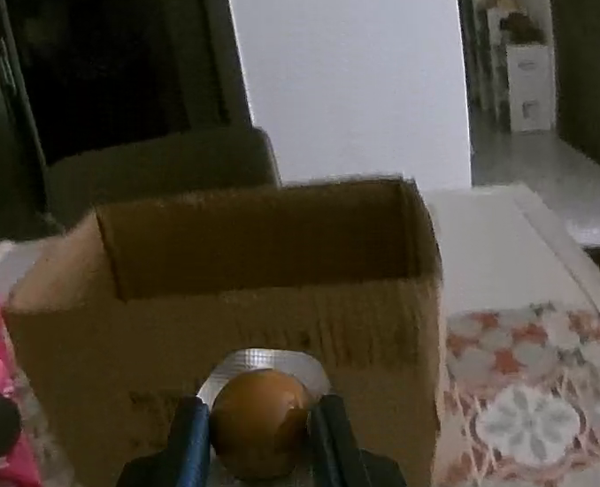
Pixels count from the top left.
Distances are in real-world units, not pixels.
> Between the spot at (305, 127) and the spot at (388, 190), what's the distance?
113.6cm
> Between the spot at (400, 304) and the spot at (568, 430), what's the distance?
19.0cm
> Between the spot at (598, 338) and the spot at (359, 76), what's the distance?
112.8cm
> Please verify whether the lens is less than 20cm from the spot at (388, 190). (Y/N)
N
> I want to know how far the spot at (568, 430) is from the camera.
31.9cm
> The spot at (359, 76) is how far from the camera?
139.4cm
